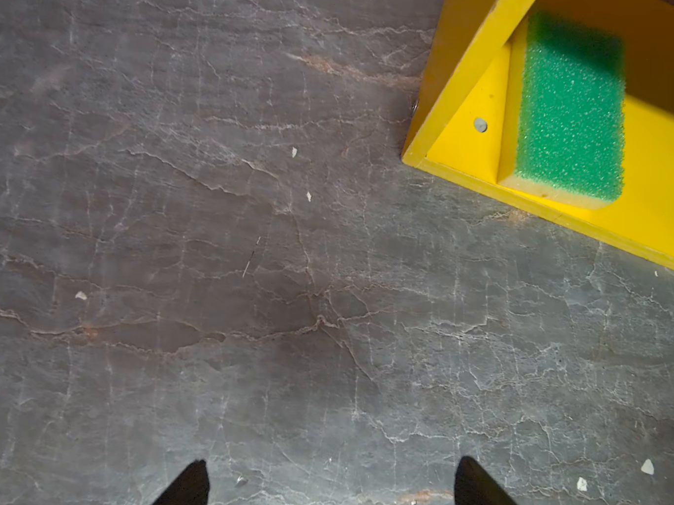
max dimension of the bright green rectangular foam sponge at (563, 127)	11 centimetres
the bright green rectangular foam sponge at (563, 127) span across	7 centimetres
